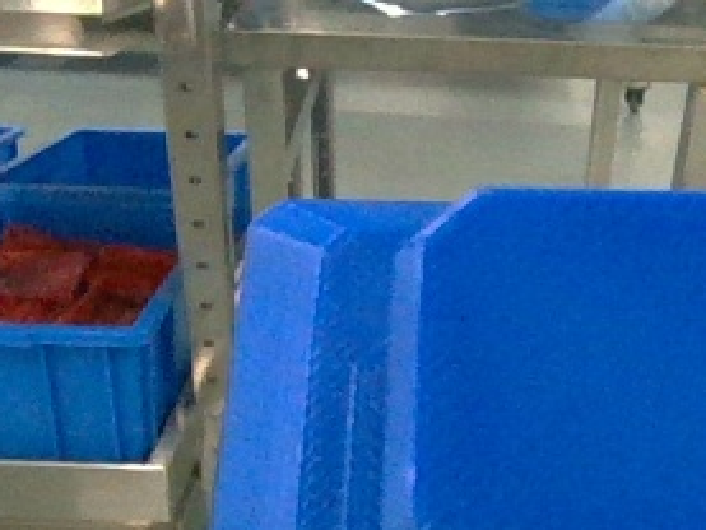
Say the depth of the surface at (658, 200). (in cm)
around 6.9 cm
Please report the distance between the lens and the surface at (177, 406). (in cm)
around 122.0 cm
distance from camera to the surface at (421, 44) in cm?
around 105.8 cm
